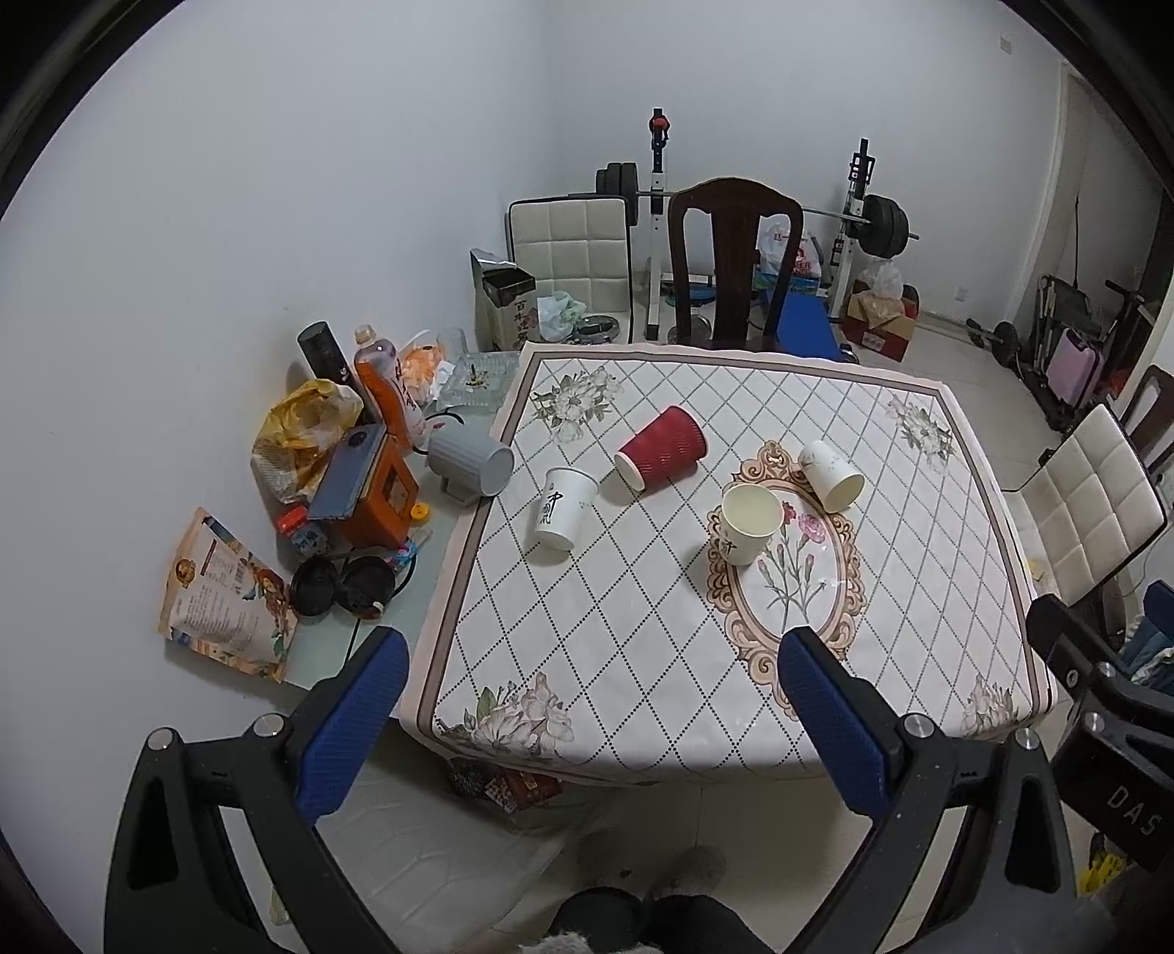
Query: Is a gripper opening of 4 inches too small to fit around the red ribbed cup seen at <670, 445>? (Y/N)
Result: N
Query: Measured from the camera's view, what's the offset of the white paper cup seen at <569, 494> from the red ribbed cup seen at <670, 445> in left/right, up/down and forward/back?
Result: Left 5.0 inches; down 2.5 inches; back 1.2 inches
